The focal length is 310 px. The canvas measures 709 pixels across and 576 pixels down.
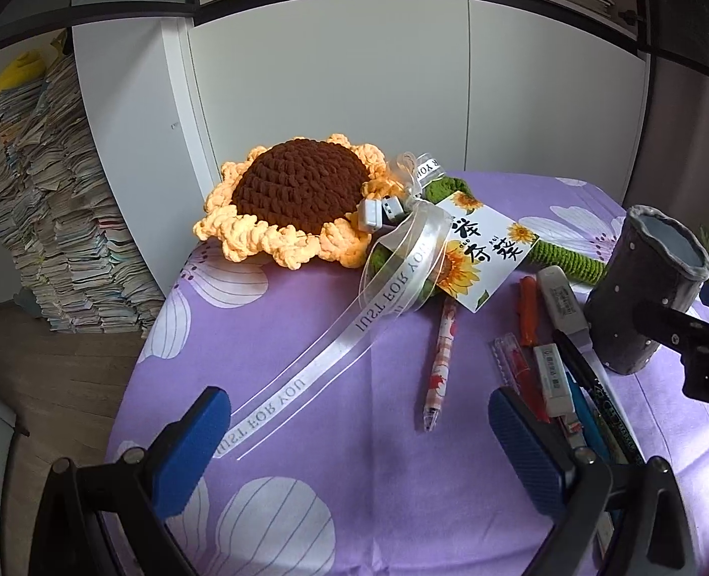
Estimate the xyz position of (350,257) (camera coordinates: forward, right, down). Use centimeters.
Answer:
(23.7, -0.3, -2.4)

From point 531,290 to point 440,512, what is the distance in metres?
0.166

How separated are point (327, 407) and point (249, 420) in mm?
47

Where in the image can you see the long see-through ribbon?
(312,370)

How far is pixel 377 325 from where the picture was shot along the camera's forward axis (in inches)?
7.63

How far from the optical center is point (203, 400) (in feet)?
0.303

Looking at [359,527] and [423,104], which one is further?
[423,104]

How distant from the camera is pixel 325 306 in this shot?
225mm

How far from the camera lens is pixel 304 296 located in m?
0.235

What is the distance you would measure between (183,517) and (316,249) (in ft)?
0.658

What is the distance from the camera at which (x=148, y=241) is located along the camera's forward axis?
1.963 feet

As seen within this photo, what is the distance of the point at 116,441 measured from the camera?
0.470 feet

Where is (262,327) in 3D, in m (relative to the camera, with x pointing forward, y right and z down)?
(0.215, -0.066, 0.028)

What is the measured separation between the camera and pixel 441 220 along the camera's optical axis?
0.199 metres

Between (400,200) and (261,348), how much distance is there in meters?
0.153

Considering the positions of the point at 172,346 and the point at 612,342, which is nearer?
the point at 612,342

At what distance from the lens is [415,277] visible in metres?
0.186
